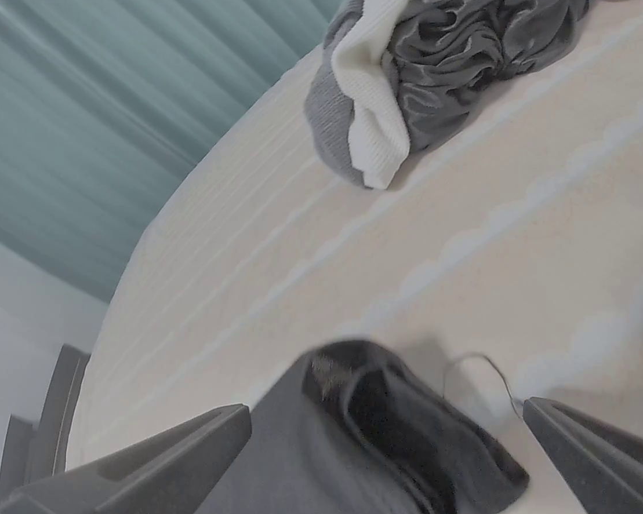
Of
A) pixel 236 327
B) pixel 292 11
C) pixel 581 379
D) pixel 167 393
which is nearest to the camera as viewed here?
pixel 581 379

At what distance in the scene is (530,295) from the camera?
0.11 m

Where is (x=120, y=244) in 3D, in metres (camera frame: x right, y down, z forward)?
(-1.403, -0.087, 1.945)

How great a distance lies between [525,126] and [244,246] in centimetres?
30.6

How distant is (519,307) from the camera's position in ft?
0.36

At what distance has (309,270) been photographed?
0.24 meters

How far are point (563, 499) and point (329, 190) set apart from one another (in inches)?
10.64

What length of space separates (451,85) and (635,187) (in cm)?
12.9

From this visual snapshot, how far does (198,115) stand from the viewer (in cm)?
141.7

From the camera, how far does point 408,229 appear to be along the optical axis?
183 millimetres

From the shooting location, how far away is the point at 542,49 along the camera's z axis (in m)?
0.16

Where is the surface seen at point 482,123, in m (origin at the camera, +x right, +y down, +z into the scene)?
(0.111, -0.096, 0.181)

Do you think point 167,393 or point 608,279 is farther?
point 167,393

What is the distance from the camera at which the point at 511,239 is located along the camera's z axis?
129 mm

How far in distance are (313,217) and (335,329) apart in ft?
0.40

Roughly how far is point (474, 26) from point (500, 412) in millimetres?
228

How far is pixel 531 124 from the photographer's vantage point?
15.0cm

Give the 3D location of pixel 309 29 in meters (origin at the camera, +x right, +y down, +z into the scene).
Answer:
(-0.092, -1.013, 1.167)

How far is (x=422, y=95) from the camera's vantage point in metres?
0.18

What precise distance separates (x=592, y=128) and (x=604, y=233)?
0.07 metres

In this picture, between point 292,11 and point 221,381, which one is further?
point 292,11

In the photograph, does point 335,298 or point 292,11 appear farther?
point 292,11

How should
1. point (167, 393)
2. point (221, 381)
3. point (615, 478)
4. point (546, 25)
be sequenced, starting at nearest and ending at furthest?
1. point (615, 478)
2. point (546, 25)
3. point (221, 381)
4. point (167, 393)
